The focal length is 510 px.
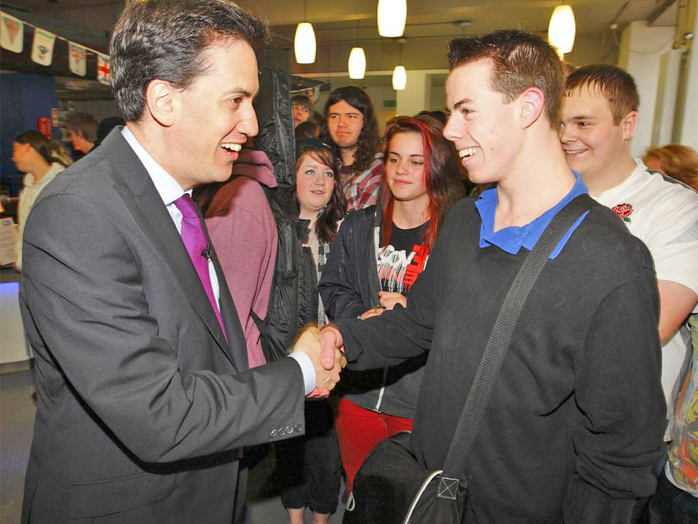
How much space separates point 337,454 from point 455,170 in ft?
5.00

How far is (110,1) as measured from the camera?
8594mm

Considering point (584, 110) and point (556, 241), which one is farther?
point (584, 110)

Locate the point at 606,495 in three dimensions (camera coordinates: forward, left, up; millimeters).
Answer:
(1156, -586, -532)

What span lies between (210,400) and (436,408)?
60 centimetres

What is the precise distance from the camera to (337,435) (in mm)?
2447

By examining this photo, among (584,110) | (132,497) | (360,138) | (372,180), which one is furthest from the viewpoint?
(360,138)

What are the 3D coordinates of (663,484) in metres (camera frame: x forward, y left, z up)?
(1.69, -1.05, -0.74)

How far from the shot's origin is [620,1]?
804 centimetres

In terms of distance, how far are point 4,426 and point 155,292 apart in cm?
333

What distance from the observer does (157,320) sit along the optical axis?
44.3 inches

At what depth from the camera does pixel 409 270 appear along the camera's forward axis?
227 centimetres

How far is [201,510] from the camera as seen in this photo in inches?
49.8

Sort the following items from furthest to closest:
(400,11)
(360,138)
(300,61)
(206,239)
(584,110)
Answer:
(300,61) → (400,11) → (360,138) → (584,110) → (206,239)

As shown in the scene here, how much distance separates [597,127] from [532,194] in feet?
2.43

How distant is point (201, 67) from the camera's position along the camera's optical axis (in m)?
1.23

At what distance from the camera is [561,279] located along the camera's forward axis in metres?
1.16

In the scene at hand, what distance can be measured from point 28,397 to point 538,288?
431cm

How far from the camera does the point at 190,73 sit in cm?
122

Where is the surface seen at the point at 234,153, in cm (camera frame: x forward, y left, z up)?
(143, 32, 31)

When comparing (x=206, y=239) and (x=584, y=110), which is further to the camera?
(x=584, y=110)

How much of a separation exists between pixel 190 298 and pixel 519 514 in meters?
0.96
